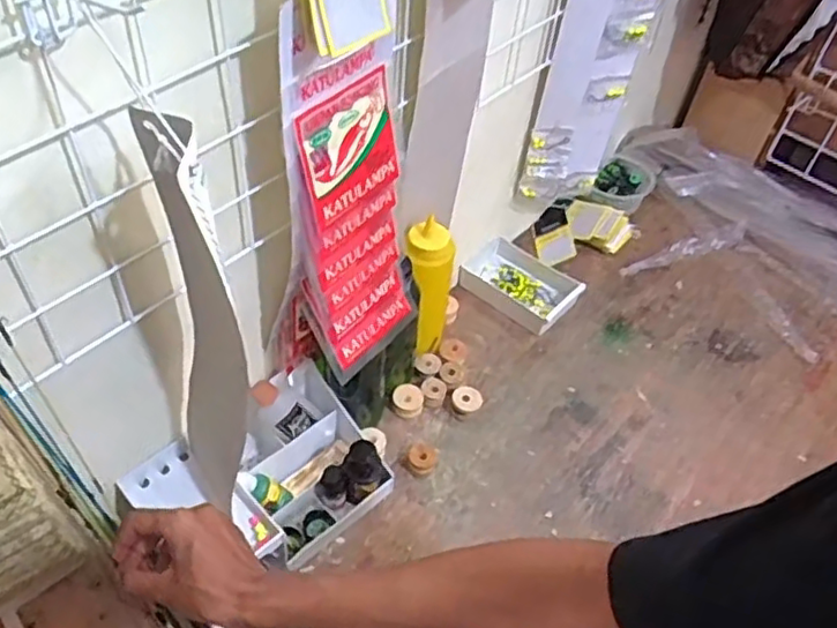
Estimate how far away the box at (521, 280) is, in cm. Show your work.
Opposite edges: (471, 259), (566, 313)
True size ~ 14.3 cm
Apparent size = sqrt((566 - 471)**2 + (313 - 259)**2) = 109 px
Focal length ~ 730 px
Depth = focal length * true size / apparent size = 730 * 14.3 / 109 = 95.8 cm
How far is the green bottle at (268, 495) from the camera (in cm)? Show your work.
Opposite edges: (240, 471), (283, 507)
True size ~ 5.5 cm
Apparent size = sqrt((283 - 240)**2 + (507 - 471)**2) = 56 px
Depth = focal length * true size / apparent size = 730 * 5.5 / 56 = 71.7 cm
